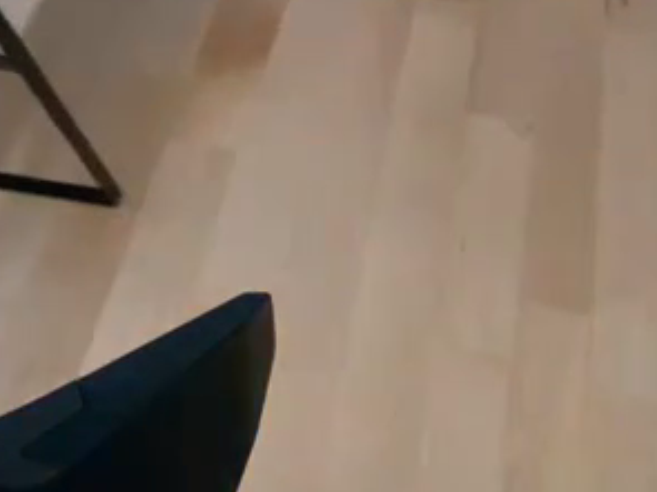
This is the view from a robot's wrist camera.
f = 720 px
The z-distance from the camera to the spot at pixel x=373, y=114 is 19 inches.
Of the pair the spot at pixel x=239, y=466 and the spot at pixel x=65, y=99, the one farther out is the spot at pixel x=65, y=99.
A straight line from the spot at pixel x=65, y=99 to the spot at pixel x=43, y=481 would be 19 inches long.
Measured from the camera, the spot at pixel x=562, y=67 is 19 inches away.
